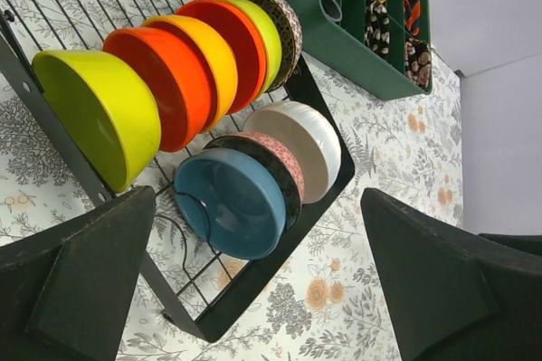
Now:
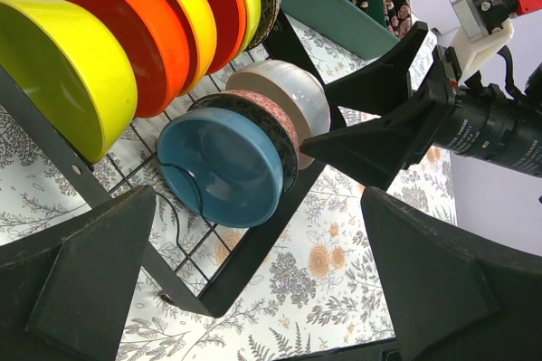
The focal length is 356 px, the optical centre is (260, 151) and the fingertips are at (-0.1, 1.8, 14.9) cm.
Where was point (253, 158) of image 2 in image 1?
[258, 197]
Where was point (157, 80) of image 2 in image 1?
[180, 119]
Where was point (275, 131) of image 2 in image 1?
[284, 172]
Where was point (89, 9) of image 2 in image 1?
[124, 60]
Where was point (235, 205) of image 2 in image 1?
[240, 237]
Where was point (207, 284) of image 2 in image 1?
[207, 308]
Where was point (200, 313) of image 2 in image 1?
[196, 335]
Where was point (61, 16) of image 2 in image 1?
[99, 67]
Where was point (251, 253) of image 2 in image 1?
[251, 282]
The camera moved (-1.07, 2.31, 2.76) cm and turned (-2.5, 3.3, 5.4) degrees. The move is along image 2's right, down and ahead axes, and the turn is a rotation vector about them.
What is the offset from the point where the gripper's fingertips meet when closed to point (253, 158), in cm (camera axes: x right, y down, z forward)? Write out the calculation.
In image 1: (258, 197)
Lens distortion: small
Corrected for the turn = (258, 197) rotated by (2.5, -3.3, -5.4) degrees = (241, 182)
Disparity in y = 182 - 158 = 24 px
Pixels from centre = 182 - 151 = 31 px
Depth = (focal length * move down - pixels from centre * move ahead) / disparity = (356 * 2.31 - 31 * 2.76) / 24 = (822.36 - 85.56) / 24 = 736.8 / 24 = 30.7 cm
Right of the camera = (x - centre x) * depth / focal length = (253 - 260) * 30.7 / 356 = -0.6 cm
Down from the camera = (y - centre y) * depth / focal length = (158 - 151) * 30.7 / 356 = 0.6 cm
From the fingertips = (right, down, depth) - fingertips = (-0.6, 0.6, 30.7) - (-0.1, 1.8, 14.9) = (-0.5, -1.2, 15.8) cm
Between the fingers? no
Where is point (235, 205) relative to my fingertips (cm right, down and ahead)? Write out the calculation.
In image 1: (240, 237)
Lens distortion: small
Corrected for the turn = (240, 237) rotated by (2.5, -3.3, -5.4) degrees = (227, 224)
Disparity in y = 224 - 205 = 19 px
Pixels from centre = 224 - 151 = 73 px
Depth = (focal length * move down - pixels from centre * move ahead) / disparity = (356 * 2.31 - 73 * 2.76) / 19 = (822.36 - 201.48) / 19 = 620.88 / 19 = 32.7 cm
Right of the camera = (x - centre x) * depth / focal length = (235 - 260) * 32.7 / 356 = -2.3 cm
Down from the camera = (y - centre y) * depth / focal length = (205 - 151) * 32.7 / 356 = 5.0 cm
From the fingertips = (right, down, depth) - fingertips = (-2.3, 5.0, 32.7) - (-0.1, 1.8, 14.9) = (-2.2, 3.2, 17.8) cm
Between the fingers? no
